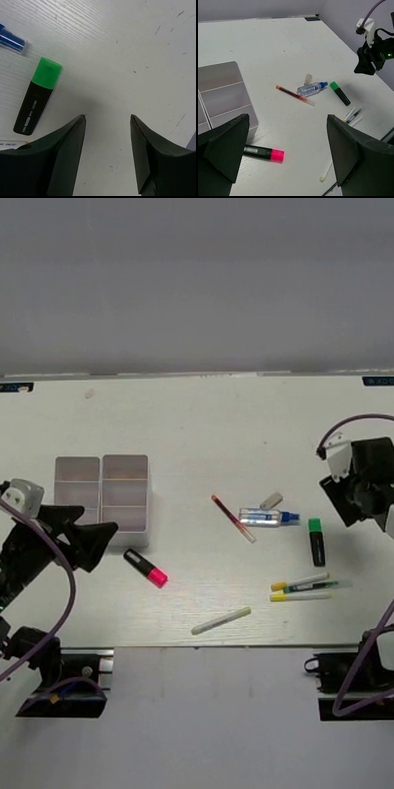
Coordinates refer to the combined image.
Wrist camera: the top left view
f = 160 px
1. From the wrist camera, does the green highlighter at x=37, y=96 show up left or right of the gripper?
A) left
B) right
A) left
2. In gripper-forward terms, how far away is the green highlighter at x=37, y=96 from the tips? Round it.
5 centimeters.
